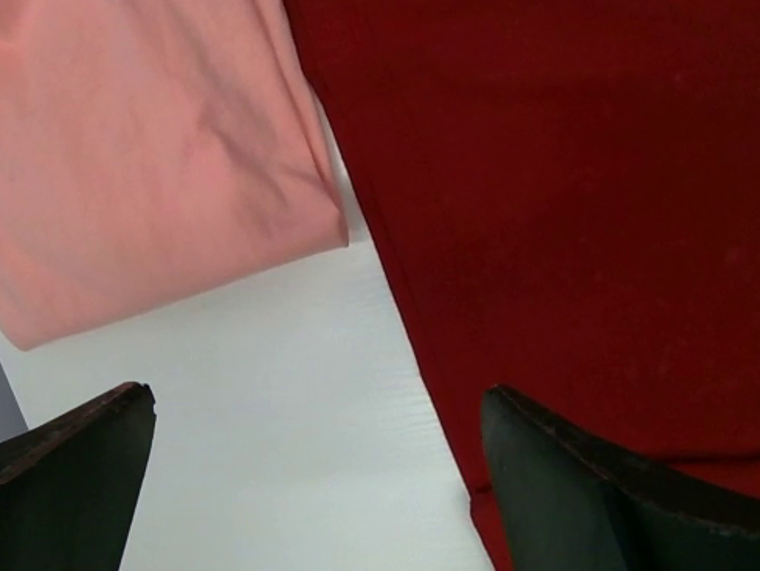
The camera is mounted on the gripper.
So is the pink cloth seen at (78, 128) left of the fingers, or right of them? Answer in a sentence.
Aligning the TCP with the pink cloth seen at (78, 128) requires a shift to the left.
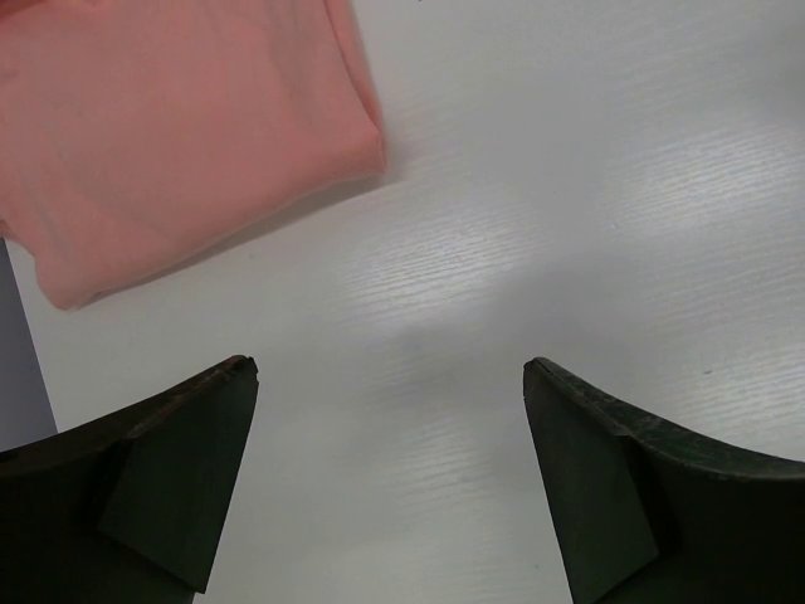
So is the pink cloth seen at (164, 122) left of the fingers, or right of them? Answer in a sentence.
Aligning the TCP with the pink cloth seen at (164, 122) requires a shift to the left.
